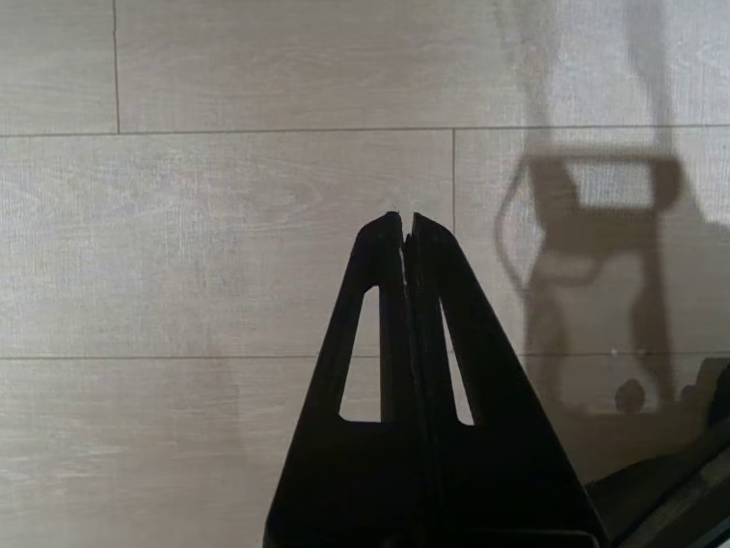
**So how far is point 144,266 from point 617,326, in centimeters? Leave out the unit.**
42.0

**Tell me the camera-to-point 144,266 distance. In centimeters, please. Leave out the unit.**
54.9

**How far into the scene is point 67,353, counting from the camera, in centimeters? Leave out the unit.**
56.0

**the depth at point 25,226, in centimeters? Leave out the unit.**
54.6

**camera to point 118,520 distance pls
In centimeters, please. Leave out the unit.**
57.8

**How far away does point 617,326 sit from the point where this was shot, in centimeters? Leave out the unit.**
55.6

